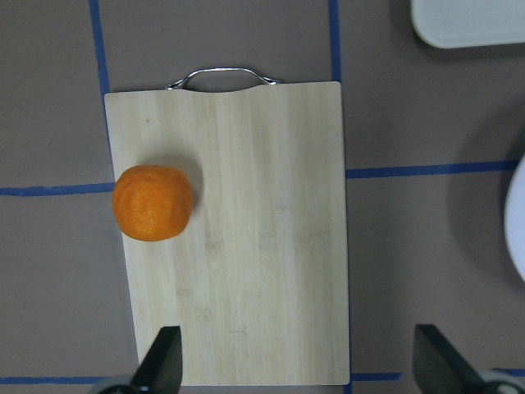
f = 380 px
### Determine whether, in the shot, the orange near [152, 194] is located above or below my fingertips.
above

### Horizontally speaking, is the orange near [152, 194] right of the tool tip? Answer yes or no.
no

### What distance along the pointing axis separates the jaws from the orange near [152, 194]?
17.9 cm

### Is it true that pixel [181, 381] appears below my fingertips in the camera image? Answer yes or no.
yes

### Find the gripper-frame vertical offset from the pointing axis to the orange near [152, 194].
4.1 cm up

